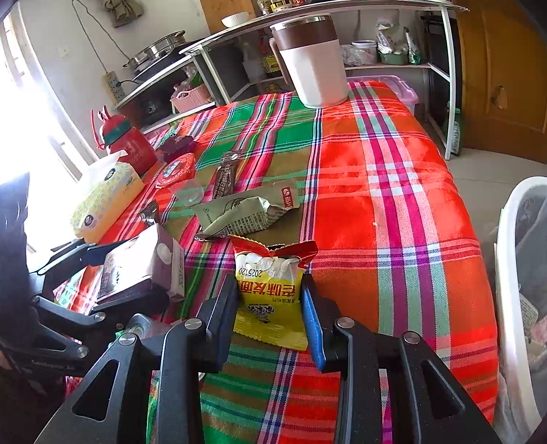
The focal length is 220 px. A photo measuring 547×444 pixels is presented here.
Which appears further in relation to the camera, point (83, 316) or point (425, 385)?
point (83, 316)

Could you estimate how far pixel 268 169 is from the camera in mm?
216

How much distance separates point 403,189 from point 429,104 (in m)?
1.28

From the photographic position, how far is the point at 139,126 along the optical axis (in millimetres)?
1169

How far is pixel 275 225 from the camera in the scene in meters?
0.17

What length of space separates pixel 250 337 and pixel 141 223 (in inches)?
7.97

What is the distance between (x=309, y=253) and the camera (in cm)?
11.4

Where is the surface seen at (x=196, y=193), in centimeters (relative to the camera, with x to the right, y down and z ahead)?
(-7.7, -2.9, 21.2)

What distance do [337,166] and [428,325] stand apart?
14.4 cm

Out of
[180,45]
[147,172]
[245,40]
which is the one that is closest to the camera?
[147,172]

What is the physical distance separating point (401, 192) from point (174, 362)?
16.9cm

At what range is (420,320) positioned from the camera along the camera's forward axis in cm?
9.1

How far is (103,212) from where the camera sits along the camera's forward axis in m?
0.25

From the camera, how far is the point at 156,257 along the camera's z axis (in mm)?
130

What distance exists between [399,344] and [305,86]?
1.003ft

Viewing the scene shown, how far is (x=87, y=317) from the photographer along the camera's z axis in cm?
8.5

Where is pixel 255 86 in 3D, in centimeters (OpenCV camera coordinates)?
(-9.9, -78.2, 111.7)

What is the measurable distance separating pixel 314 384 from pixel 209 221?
133 millimetres

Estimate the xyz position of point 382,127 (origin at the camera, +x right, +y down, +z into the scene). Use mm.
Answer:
(120, -104, 208)

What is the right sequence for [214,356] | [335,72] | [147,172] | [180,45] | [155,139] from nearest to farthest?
[214,356], [335,72], [147,172], [155,139], [180,45]

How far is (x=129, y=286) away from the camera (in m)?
0.12

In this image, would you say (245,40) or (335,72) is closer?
(335,72)

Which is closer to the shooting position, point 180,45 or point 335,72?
point 335,72
